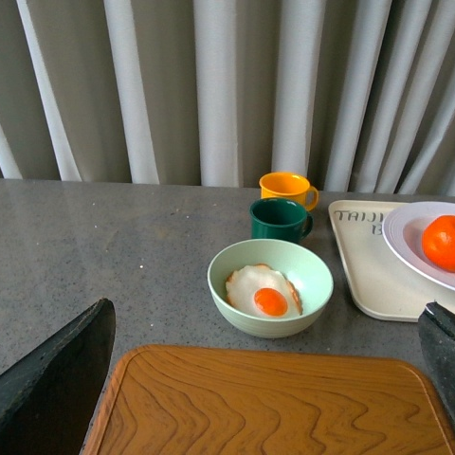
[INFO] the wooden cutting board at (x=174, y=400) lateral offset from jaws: 5.6 cm left.
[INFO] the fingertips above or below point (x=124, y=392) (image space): Above.
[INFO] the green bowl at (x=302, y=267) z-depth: 44.2 cm.
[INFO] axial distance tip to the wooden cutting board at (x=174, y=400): 13.1 cm.
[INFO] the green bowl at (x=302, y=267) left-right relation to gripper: Right.
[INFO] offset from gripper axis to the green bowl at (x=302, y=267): 7.7 cm right; 18.7 cm down.
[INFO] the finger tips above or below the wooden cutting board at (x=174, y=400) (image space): Above.
